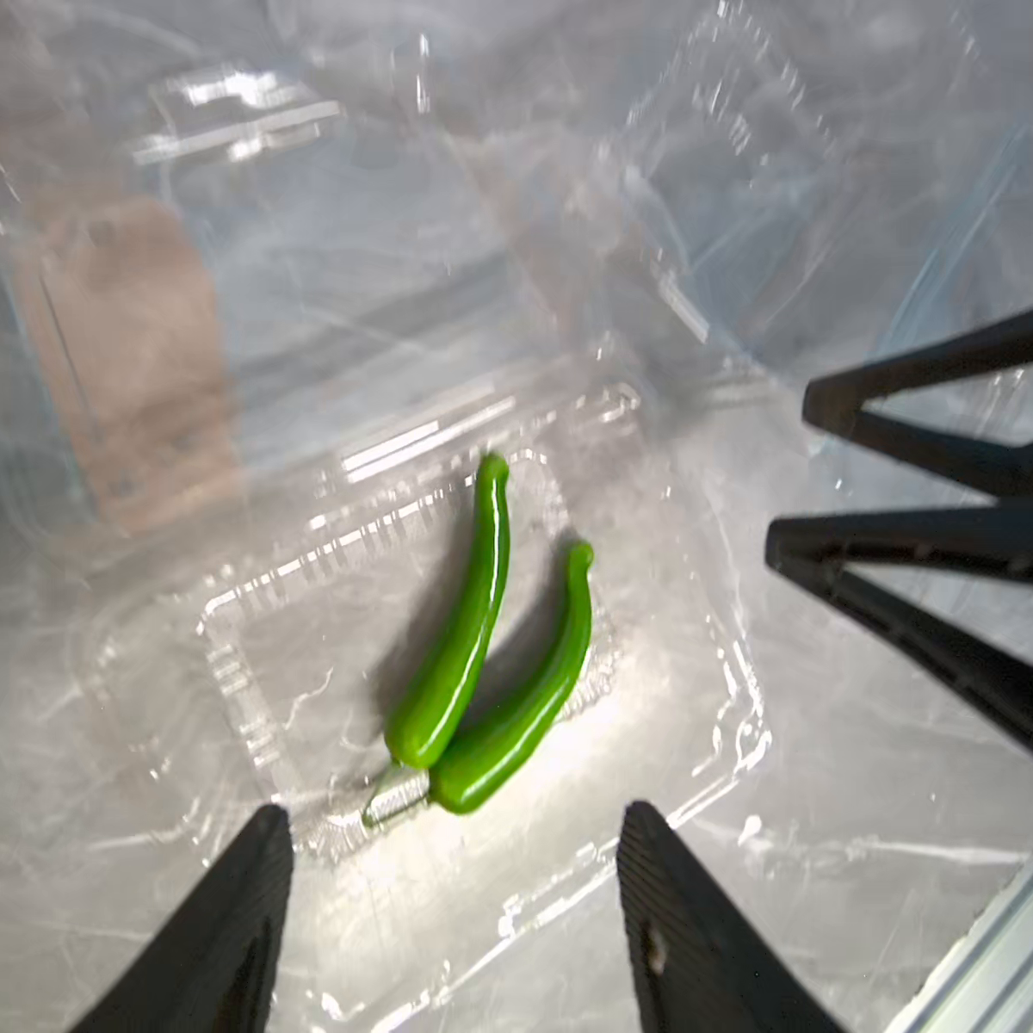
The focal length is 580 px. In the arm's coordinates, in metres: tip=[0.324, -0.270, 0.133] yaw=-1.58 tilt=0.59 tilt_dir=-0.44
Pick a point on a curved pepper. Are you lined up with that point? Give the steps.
Curved pepper: pixel (423, 722)
Going straight down, the gripper lands at: (375, 680)
Error right in the image ~ 0.014 m
Error up in the image ~ -0.011 m
Image right, in the arm's axes = (cos(yaw), sin(yaw)) = (cos(-1.58), sin(-1.58)) = (-0.009, -1.000)
Image up, in the arm's axes = (-sin(yaw), cos(yaw)) = (1.000, -0.009)
Move = error right * image right + error up * image up = 0.014 * (-0.009, -1.000) + (-0.011) * (1.000, -0.009) = (-0.011, -0.014) m
Target = tip + move = (0.324, -0.270) + (-0.011, -0.014) = (0.313, -0.284) m
Distance to move = sqrt((-0.011)**2 + (-0.014)**2) = 0.018 m
Lined up (within 0.02 m)? 0.018 < 0.02, so yes
